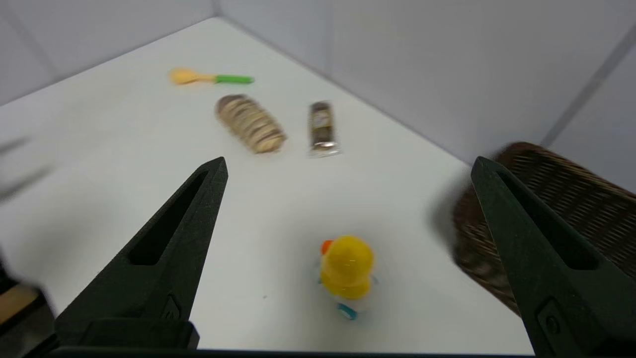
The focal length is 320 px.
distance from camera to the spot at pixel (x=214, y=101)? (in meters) About 0.657 m
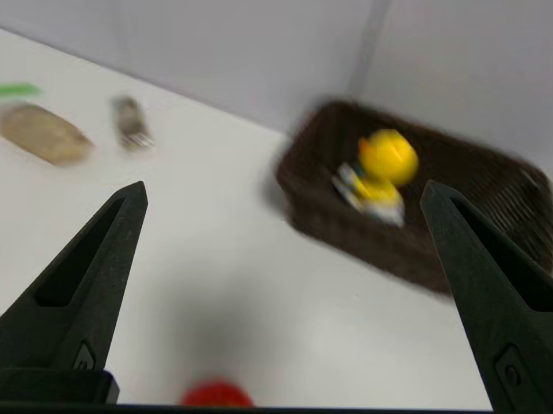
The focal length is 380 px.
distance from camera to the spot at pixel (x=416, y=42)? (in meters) About 0.458 m
